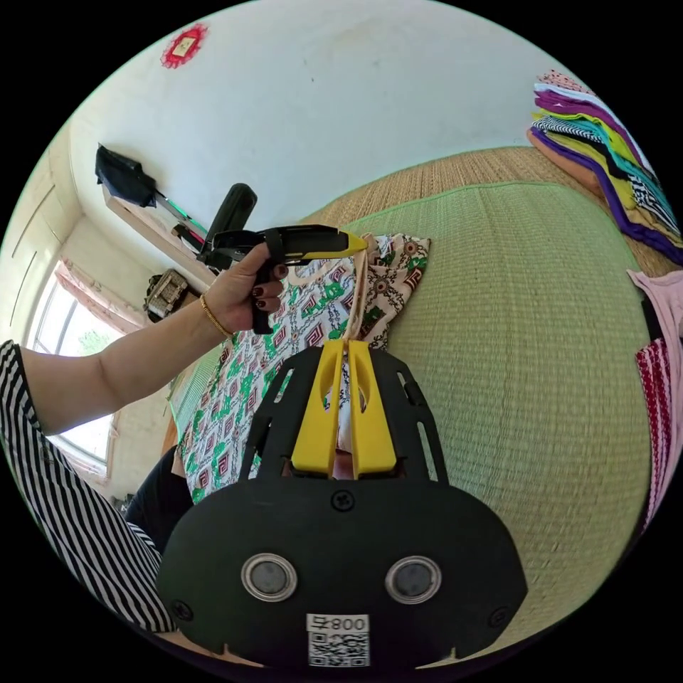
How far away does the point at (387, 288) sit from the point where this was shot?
Around 10.0 inches.
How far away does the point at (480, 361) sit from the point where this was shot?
Around 5.9 inches.
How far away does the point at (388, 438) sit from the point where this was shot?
Around 2.6 inches.
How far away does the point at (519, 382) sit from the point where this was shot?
Around 4.8 inches.
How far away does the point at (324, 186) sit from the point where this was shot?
Around 23.7 inches.
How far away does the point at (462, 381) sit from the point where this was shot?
Around 6.0 inches.
